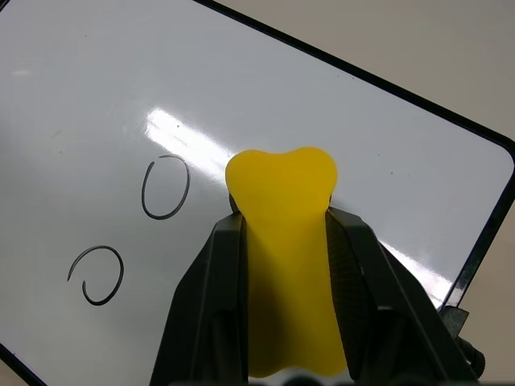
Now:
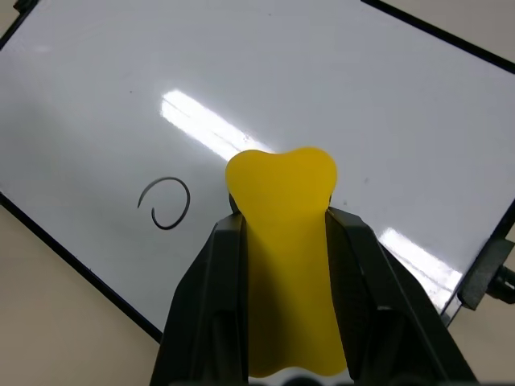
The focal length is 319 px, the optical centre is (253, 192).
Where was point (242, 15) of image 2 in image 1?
[181, 64]
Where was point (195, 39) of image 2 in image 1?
[132, 91]
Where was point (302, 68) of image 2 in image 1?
[245, 119]
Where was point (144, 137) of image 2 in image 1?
[78, 199]
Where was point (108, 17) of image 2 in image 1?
[40, 68]
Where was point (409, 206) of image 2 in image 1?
hidden
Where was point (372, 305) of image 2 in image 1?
on the gripper
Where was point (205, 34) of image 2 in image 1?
[143, 85]
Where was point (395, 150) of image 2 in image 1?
[345, 205]
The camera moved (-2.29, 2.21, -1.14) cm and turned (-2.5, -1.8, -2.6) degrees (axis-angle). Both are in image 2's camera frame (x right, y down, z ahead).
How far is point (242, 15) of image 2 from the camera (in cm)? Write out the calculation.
In image 1: (181, 64)
Lens distortion: small
Without the rotation = (181, 64) rotated by (2.5, 1.8, 2.6) degrees = (196, 45)
Parallax in x = 196 - 242 = -46 px
Pixels from centre = 196 - 253 = -57 px
Depth = (focal length * move right - pixels from centre * move ahead) / parallax = (319 * (-2.29) - (-57) * (-1.14)) / (-46) = (-730.51 - 64.98) / (-46) = -795.49 / (-46) = 17.3 cm
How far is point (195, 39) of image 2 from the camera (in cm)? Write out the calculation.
In image 1: (132, 91)
Lens distortion: small
Without the rotation = (132, 91) rotated by (2.5, 1.8, 2.6) degrees = (147, 71)
Parallax in x = 147 - 195 = -48 px
Pixels from centre = 147 - 253 = -106 px
Depth = (focal length * move right - pixels from centre * move ahead) / parallax = (319 * (-2.29) - (-106) * (-1.14)) / (-48) = (-730.51 - 120.84) / (-48) = -851.35 / (-48) = 17.7 cm
